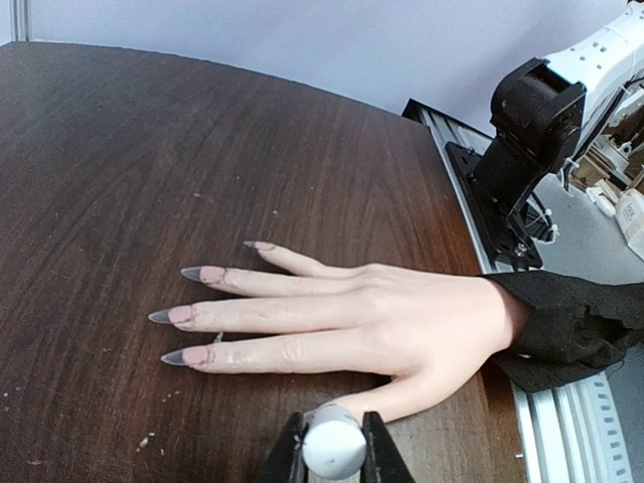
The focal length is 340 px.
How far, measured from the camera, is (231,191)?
0.229 meters

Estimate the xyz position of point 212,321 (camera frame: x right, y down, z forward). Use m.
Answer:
(-0.052, 0.030, 0.140)

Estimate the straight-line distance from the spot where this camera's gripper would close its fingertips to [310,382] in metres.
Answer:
0.066

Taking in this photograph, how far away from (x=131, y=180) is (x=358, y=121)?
264 mm

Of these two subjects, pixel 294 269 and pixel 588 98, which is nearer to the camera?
pixel 294 269

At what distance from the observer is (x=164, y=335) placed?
5.79 inches

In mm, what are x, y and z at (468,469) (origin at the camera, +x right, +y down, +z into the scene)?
(73, 115, 144)

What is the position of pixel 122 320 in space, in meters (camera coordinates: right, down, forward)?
(-0.103, 0.034, 0.143)

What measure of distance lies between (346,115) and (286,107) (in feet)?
0.247

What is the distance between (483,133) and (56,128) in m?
0.582

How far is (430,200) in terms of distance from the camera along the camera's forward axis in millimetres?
305

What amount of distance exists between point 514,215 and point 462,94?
26.2cm

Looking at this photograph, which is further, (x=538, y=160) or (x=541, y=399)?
(x=538, y=160)

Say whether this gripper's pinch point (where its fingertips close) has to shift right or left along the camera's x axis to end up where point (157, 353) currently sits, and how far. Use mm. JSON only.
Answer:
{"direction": "left", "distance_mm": 82}

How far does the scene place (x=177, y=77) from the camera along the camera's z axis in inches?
12.91

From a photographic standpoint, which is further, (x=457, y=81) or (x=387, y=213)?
(x=457, y=81)

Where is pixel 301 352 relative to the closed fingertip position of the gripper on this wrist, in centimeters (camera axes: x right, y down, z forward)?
(-1.4, -1.0, 4.7)

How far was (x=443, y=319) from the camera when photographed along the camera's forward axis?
0.165m

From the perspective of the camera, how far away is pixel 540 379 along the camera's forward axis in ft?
0.584

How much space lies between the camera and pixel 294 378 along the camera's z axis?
15.6cm

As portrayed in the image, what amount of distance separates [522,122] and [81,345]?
1.145ft

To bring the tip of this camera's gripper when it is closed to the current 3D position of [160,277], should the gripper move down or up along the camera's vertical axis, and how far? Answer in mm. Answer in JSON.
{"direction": "up", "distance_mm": 39}

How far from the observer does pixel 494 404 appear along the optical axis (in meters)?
0.177

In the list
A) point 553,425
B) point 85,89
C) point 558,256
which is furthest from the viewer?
point 558,256

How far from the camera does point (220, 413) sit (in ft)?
0.436

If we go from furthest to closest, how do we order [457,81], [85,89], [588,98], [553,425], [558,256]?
[457,81], [558,256], [85,89], [588,98], [553,425]

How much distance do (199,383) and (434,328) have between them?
0.115 m
